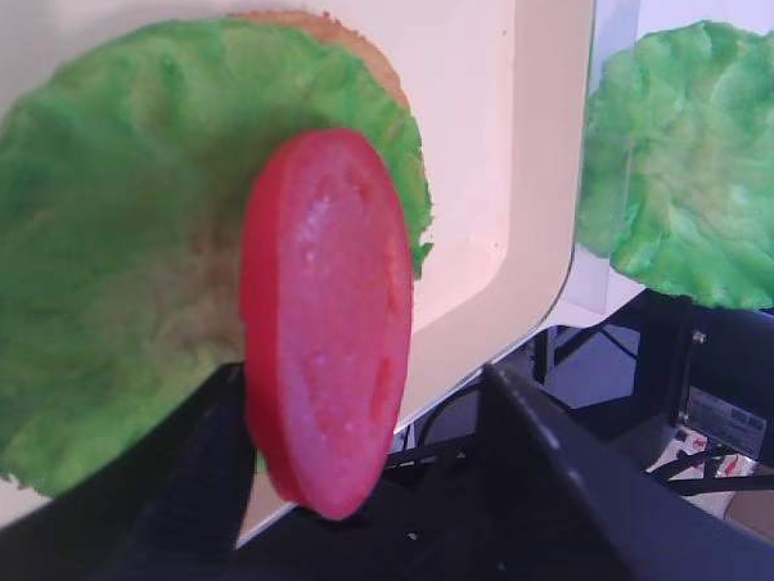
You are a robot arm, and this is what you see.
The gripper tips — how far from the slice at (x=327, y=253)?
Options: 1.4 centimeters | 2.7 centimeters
2.7 centimeters

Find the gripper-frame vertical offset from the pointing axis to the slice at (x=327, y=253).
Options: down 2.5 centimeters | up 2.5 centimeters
up 2.5 centimeters

